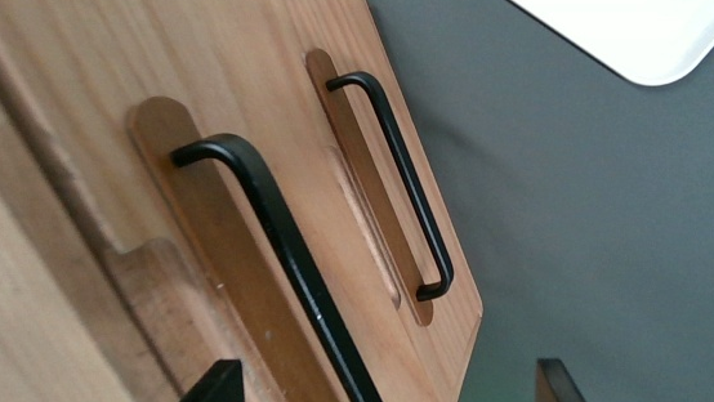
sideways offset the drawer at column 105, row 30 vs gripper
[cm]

10.5 to the left

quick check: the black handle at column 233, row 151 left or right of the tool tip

left

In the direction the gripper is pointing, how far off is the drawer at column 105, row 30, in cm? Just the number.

4.0

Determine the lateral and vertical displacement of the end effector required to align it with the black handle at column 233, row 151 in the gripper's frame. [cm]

5.7 to the left; 6.6 up

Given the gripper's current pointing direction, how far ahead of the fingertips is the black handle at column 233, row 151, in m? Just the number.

0.035

